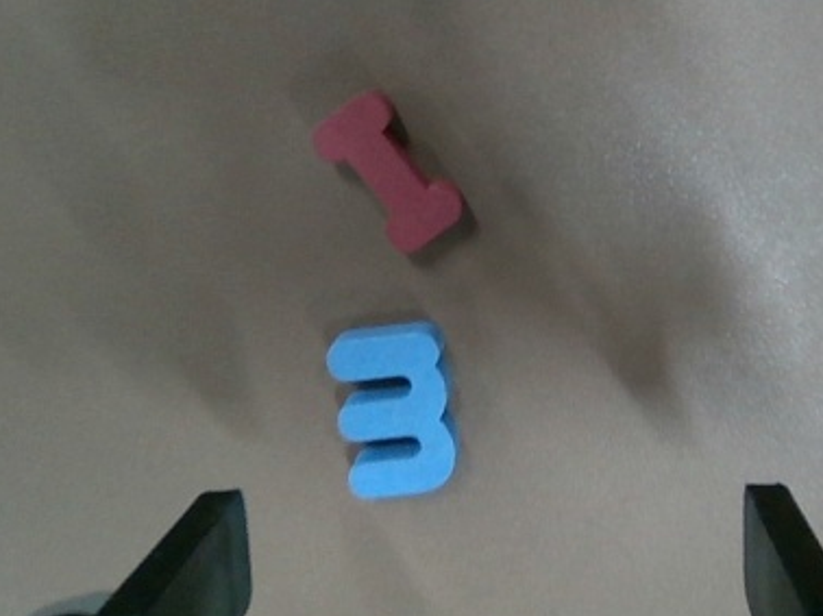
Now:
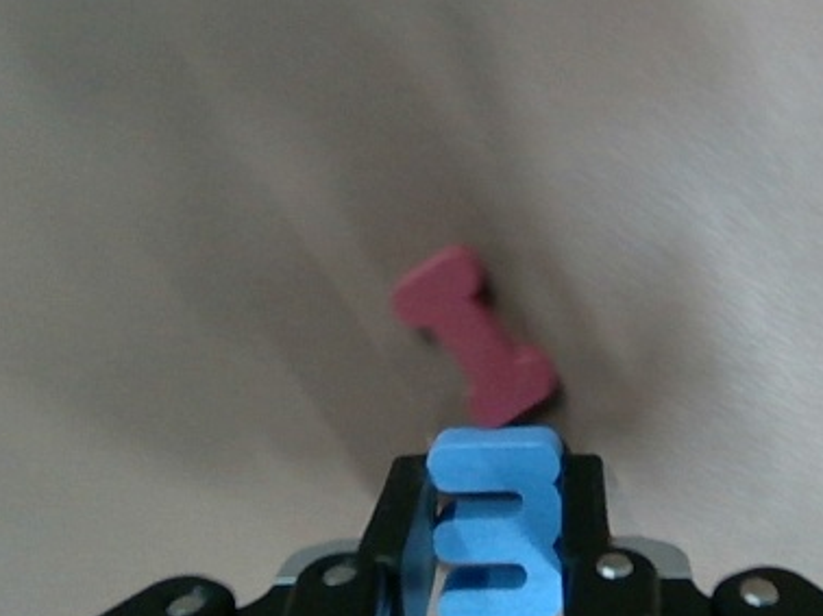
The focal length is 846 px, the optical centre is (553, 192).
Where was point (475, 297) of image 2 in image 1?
[390, 132]
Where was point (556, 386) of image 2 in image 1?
[467, 216]
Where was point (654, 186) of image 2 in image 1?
[546, 29]
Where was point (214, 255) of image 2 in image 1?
[155, 110]
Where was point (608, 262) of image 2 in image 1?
[509, 101]
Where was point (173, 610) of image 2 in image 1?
on the gripper
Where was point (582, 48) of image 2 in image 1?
out of view
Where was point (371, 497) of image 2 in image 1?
[308, 327]
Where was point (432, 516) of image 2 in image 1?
on the gripper
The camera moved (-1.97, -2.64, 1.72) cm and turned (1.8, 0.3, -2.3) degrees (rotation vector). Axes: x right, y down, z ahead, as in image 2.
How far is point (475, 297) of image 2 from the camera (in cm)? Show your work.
Match in image 1: (390, 132)
Lens distortion: small
Without the rotation = (390, 132) rotated by (-1.8, -0.3, 2.3) degrees = (388, 152)
Disparity in y = 152 - 297 = -145 px
Pixels from centre = 152 - 192 = -40 px
Depth = (focal length * move down - pixels from centre * move ahead) / disparity = (846 * (-2.64) - (-40) * 1.72) / (-145) = (-2233.44 - (-68.8)) / (-145) = -2164.64 / (-145) = 14.9 cm
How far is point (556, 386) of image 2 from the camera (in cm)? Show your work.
Match in image 1: (467, 216)
Lens distortion: small
Without the rotation = (467, 216) rotated by (-1.8, -0.3, 2.3) degrees = (461, 239)
Disparity in y = 239 - 386 = -147 px
Pixels from centre = 239 - 192 = 47 px
Depth = (focal length * move down - pixels from centre * move ahead) / disparity = (846 * (-2.64) - 47 * 1.72) / (-147) = (-2233.44 - 80.84) / (-147) = -2314.28 / (-147) = 15.7 cm
